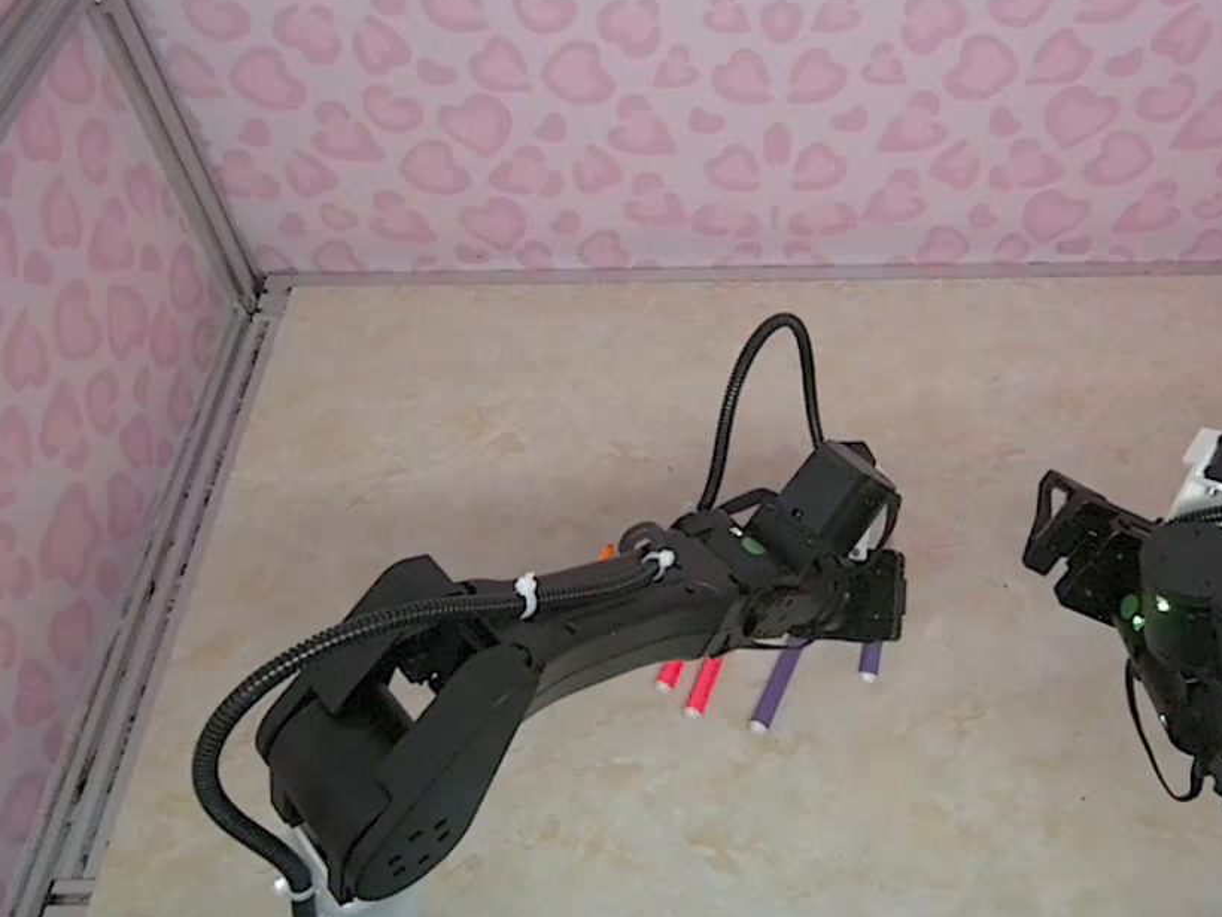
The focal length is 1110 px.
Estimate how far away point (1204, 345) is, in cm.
119.0
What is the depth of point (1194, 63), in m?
1.069
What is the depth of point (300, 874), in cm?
52.5
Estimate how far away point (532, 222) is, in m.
1.212
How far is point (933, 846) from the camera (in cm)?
85.0
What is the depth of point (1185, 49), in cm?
106.2
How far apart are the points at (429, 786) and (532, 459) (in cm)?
61.8
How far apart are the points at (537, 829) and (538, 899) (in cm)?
5.0
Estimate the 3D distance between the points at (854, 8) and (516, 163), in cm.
37.6
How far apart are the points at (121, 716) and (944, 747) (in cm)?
68.6
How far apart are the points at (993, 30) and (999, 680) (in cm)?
58.9
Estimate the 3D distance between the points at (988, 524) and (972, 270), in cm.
34.0
